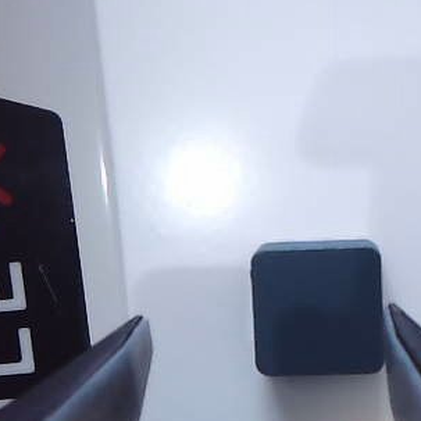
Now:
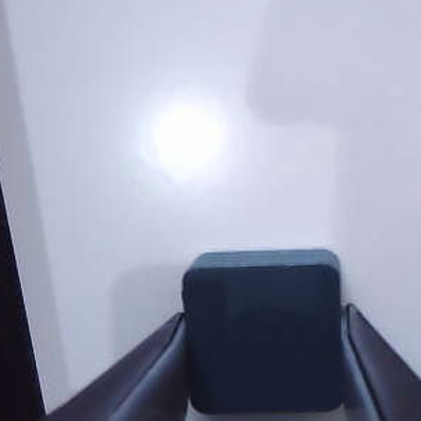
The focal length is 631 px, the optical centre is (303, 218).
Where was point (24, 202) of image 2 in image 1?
[91, 201]
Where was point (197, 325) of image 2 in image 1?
moved
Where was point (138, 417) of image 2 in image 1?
on the gripper
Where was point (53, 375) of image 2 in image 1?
hidden
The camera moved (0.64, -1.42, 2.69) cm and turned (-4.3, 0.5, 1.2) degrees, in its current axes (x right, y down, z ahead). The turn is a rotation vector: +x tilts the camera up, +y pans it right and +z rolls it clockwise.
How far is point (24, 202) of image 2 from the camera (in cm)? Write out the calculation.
In image 1: (91, 201)
Lens distortion: small
Without the rotation = (91, 201) rotated by (4.3, -0.5, -1.2) degrees = (83, 158)
Disparity in x = 83 - 24 = 59 px
Pixels from centre = 83 - 303 = -220 px
Depth = (focal length · move right - pixels from centre · move ahead) / disparity = (631 · 0.64 - (-220) · 2.69) / 59 = (403.84 - (-591.8)) / 59 = 995.64 / 59 = 16.9 cm
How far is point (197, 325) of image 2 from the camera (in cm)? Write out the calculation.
In image 1: it moved, so can't triangulate
Depth ≈ 12.5 cm
